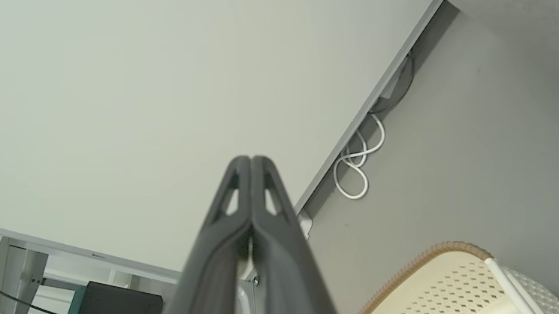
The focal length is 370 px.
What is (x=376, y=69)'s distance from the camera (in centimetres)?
77.7

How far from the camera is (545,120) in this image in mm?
535

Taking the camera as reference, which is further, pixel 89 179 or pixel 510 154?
pixel 89 179

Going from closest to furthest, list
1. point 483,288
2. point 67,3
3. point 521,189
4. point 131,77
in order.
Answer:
1. point 483,288
2. point 521,189
3. point 67,3
4. point 131,77

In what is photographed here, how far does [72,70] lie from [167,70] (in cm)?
17.9

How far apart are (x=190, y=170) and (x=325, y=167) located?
32.1 cm

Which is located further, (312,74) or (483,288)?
(312,74)

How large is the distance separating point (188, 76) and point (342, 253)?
20.28 inches

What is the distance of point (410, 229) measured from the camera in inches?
27.38

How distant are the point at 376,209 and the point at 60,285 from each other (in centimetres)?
219.8

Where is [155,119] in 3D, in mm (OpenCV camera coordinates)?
(-261, -80, 750)

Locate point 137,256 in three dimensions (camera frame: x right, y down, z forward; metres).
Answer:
(-0.382, 0.268, 0.961)

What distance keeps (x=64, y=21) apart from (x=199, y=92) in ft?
0.90

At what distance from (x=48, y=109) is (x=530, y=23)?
778 mm

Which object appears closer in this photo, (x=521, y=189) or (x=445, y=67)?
(x=521, y=189)

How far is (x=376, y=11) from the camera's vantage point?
708 mm

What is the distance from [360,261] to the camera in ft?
2.59

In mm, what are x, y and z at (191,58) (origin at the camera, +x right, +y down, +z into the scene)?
(-171, -191, 694)

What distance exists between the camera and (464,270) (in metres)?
0.46

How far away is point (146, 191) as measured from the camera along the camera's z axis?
846 mm

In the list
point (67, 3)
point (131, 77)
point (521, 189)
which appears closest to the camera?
point (521, 189)

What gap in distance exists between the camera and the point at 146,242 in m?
0.94

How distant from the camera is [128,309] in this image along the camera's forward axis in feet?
6.93
